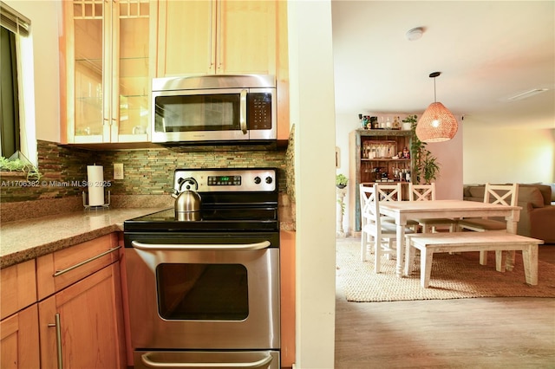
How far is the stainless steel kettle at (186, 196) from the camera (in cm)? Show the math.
Edges: (186, 177), (188, 221)
Actual span: about 23.9 cm
Span in the image = sqrt((188 - 186)^2 + (221 - 177)^2) = 44 px
Focal length: about 240 px
Distance from the camera = focal length * actual span / span in the image = 240 * 23.9 / 44 = 130.4 cm
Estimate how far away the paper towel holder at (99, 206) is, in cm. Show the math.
Edges: (82, 200), (110, 200)
Actual span: about 19.0 cm
Span in the image = 110 - 82 = 28 px
Distance from the camera = focal length * actual span / span in the image = 240 * 19.0 / 28 = 162.9 cm
